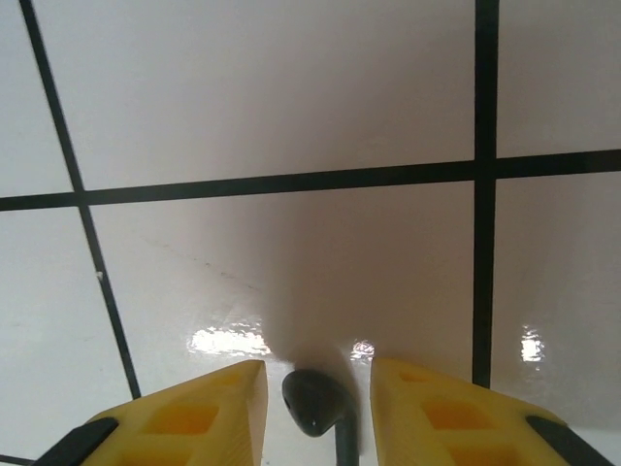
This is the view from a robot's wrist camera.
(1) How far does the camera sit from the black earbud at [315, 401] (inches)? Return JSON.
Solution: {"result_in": 3.7}
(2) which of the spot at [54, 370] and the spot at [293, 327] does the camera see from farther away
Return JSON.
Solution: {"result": "spot at [54, 370]"}
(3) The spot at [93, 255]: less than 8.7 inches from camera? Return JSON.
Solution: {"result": true}
